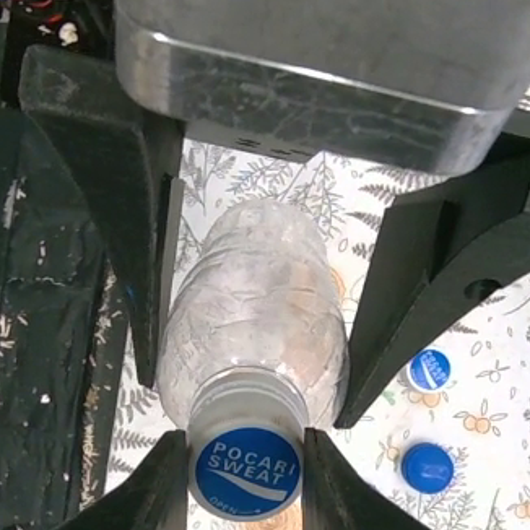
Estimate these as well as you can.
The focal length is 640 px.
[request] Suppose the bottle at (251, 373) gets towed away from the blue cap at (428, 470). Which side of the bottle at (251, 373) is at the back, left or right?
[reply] right
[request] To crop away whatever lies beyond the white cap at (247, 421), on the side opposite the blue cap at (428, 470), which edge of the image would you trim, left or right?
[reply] left
